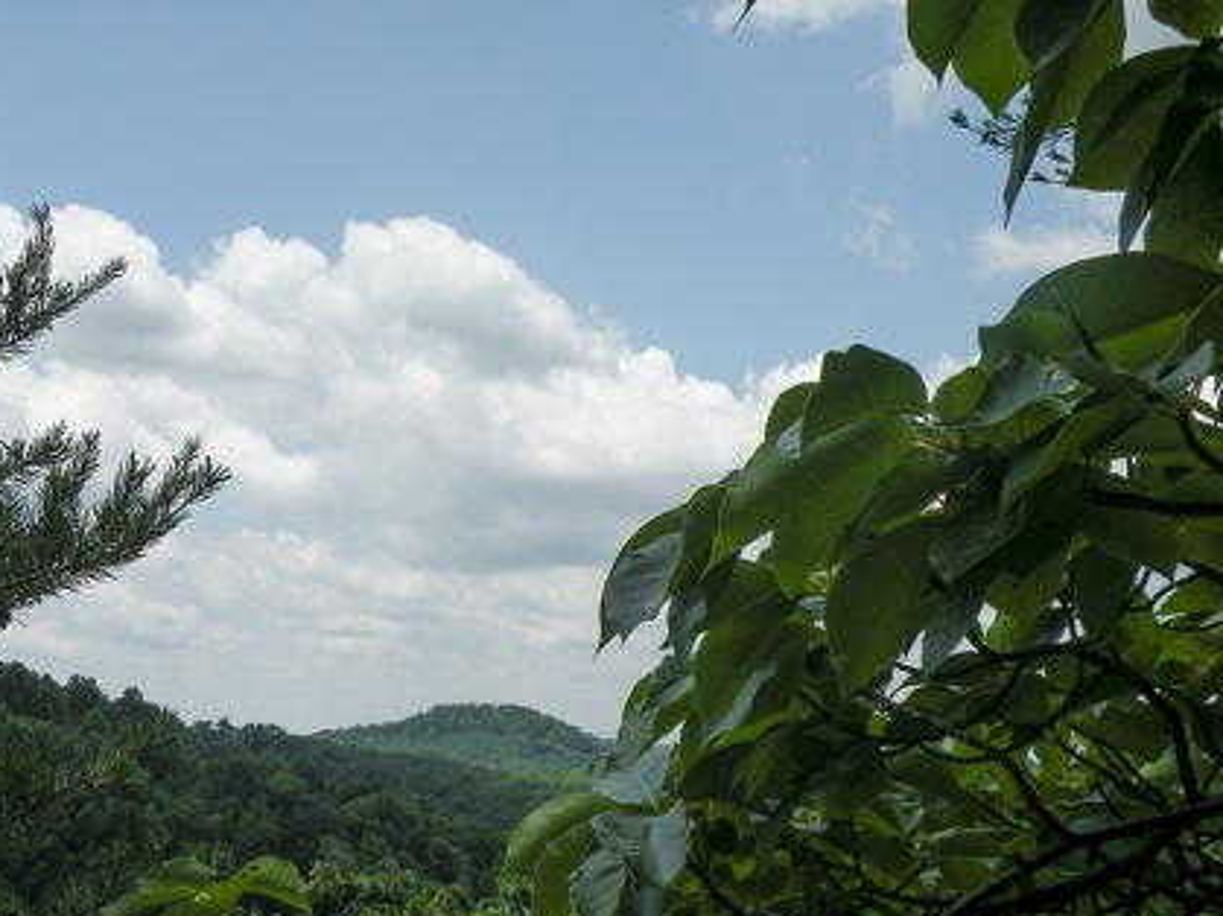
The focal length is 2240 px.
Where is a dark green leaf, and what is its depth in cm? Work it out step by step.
Position in the image: (877, 602)
Edge pixels: (842, 687), (920, 520)
Apparent size = √((920 − 842)² + (687 − 520)²) = 184 px
Actual size ≈ 12.1 cm
Depth = focal length × actual size / apparent size = 2240 × 12.1 / 184 = 147.3 cm
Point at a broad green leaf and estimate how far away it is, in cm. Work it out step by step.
Position in the image: (809, 494)
Edge pixels: (713, 558), (906, 421)
Apparent size = √((906 − 713)² + (558 − 421)²) = 237 px
Actual size ≈ 15.4 cm
Depth = focal length × actual size / apparent size = 2240 × 15.4 / 237 = 145.6 cm
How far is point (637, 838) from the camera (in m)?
1.62
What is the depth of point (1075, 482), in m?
1.47
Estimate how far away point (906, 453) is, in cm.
146.4
